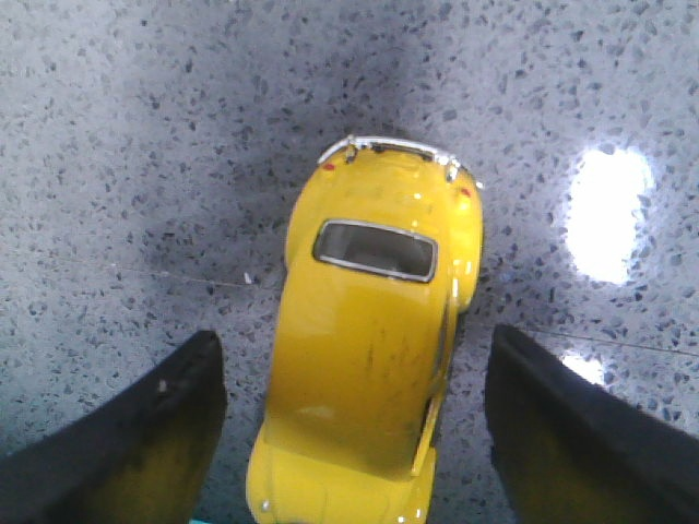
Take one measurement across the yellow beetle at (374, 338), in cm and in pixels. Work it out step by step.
True size: about 3.5 cm
Endpoints: (279, 322), (450, 351)
Size in the image = sqrt((450 - 279)^2 + (351 - 322)^2) = 173 px
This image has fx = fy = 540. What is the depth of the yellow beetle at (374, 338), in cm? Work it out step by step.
Distance from the camera = focal length * true size / size in the image = 540 * 3.5 / 173 = 10.9 cm
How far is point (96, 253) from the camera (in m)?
0.158
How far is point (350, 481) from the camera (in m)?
0.115
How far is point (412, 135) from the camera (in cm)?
13.5
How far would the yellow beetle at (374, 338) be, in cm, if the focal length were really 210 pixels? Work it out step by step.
Distance from the camera = focal length * true size / size in the image = 210 * 3.5 / 173 = 4.2 cm
